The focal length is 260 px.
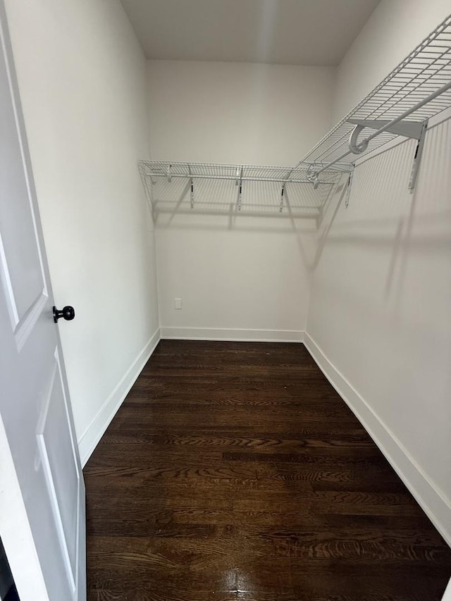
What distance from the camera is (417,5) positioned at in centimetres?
130

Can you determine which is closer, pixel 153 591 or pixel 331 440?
pixel 153 591

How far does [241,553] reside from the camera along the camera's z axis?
103 centimetres

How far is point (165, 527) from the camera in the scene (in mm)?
1107

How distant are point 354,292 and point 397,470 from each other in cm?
110

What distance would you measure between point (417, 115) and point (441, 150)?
0.25 m

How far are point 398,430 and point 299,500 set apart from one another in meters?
0.66

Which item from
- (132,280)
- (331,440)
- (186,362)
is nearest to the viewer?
(331,440)

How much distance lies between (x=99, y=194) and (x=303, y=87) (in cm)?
204

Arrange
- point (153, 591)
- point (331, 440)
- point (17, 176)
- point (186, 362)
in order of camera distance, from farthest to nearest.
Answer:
point (186, 362)
point (331, 440)
point (153, 591)
point (17, 176)

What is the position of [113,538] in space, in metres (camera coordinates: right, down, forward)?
(-0.46, 0.98, 1.07)

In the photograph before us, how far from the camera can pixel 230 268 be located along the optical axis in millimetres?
2682

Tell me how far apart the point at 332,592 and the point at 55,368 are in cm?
128

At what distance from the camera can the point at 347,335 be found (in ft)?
6.54

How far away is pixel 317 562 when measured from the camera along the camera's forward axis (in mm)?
1017

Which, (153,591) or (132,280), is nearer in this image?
(153,591)

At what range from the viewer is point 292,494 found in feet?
4.13

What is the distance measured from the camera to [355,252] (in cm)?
191

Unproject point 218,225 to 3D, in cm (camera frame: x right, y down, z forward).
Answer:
(-7, -74, 257)

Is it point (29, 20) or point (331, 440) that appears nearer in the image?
point (29, 20)

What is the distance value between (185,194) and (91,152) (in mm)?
1162

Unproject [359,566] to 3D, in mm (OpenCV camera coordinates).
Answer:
(525, 1042, 1012)

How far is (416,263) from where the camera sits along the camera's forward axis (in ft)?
4.30
